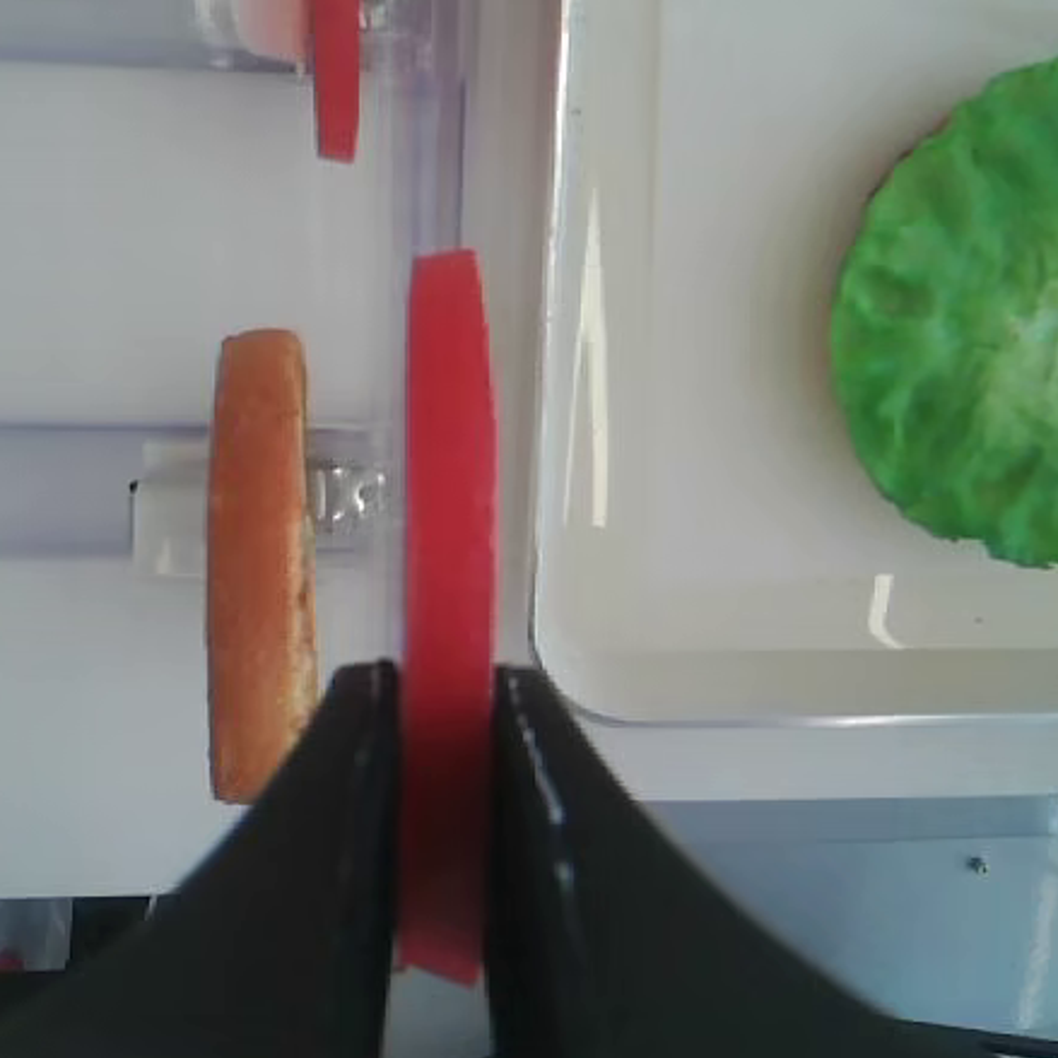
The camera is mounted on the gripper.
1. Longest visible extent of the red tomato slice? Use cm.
6.5
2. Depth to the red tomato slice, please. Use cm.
10.1
